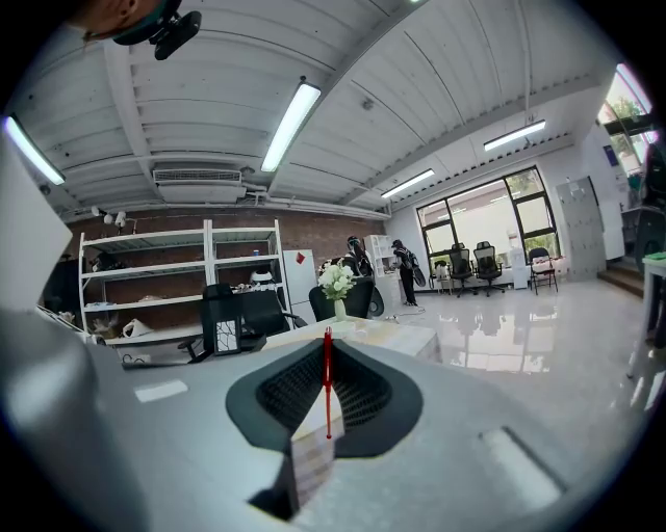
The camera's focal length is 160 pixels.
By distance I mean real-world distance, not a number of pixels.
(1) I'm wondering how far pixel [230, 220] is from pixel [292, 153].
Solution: 1.6m
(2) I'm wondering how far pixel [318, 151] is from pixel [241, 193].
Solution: 1.4m
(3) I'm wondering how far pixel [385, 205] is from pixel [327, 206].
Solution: 2.3m
